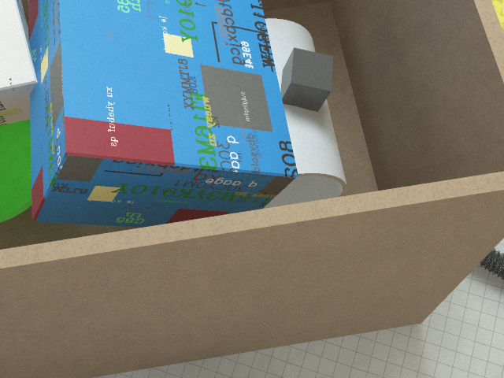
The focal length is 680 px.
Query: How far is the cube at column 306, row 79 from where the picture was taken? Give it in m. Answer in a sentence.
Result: I'd estimate 0.388 m.
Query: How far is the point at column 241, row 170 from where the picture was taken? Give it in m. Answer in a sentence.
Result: I'd estimate 0.260 m.
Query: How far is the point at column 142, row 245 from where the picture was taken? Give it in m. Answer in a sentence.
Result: I'd estimate 0.221 m.
